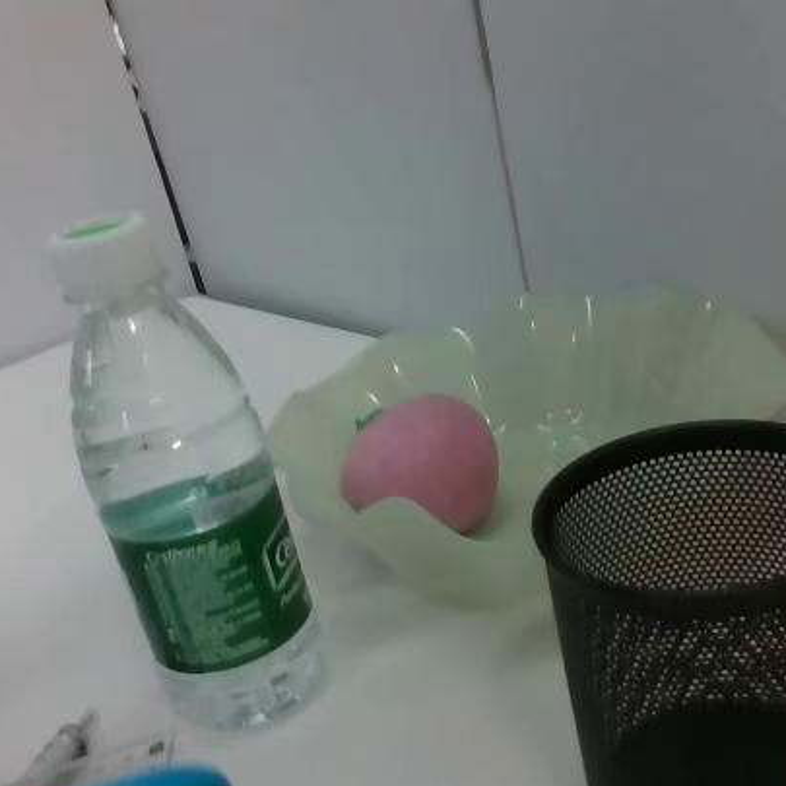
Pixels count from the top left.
the pale green fruit plate near column 629, row 360 depth (from camera) (centimeters): 54.0
nearest to cam (the bottle near column 189, row 526|the pink peach near column 422, row 460): bottle
width (the bottle near column 189, row 526) (centimeters): 5.8
the bottle near column 189, row 526 length (centimeters): 17.8
